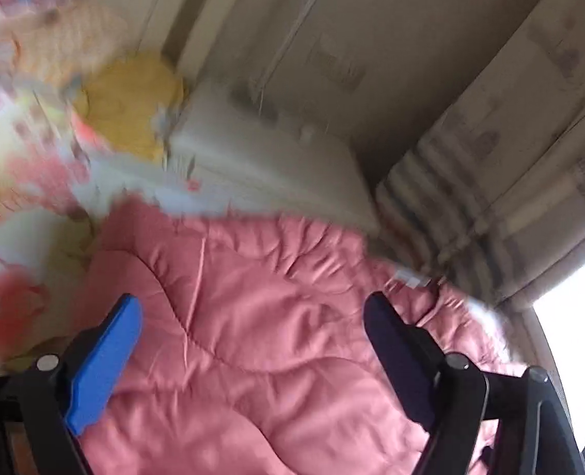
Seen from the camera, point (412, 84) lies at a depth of 36.0 inches.
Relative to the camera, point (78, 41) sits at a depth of 18.8 inches.
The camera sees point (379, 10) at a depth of 28.9 inches.
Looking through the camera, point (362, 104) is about 37.9 inches away.
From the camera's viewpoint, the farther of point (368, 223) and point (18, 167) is point (368, 223).
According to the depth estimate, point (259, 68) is 33.2 inches from the camera.
